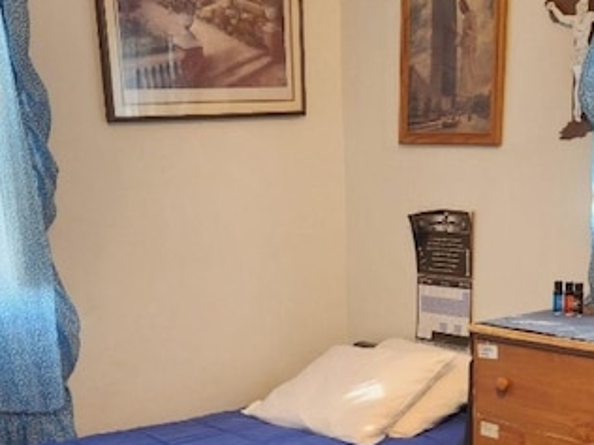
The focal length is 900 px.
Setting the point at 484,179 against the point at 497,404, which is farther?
the point at 484,179

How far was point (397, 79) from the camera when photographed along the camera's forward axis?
3157 mm

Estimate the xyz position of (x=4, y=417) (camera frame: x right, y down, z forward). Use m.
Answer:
(-0.89, 0.59, 2.69)

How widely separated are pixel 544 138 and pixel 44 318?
1.57 meters

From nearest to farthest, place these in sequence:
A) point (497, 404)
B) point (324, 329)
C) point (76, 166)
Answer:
point (497, 404) < point (76, 166) < point (324, 329)

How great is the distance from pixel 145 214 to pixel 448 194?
3.28 ft

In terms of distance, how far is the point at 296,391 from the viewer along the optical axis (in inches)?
116

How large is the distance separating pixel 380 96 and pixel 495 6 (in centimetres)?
59

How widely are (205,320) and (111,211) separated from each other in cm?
51

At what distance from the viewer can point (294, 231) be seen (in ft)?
10.9

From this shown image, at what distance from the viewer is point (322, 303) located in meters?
3.41

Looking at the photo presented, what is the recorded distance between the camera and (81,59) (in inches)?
112

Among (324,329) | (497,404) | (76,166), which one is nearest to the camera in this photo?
(497,404)

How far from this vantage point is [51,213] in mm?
2736

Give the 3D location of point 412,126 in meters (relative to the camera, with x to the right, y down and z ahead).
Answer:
(0.39, -0.32, 3.10)

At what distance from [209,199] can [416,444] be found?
3.63 feet

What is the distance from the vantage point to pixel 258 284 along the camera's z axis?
3.24 meters

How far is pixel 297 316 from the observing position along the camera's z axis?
11.0 feet

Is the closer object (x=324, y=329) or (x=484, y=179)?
(x=484, y=179)

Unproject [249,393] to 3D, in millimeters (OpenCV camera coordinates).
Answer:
(-175, 624, 3258)

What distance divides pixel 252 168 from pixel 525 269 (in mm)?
1024

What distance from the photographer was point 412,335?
10.5 ft

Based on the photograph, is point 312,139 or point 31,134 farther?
point 312,139
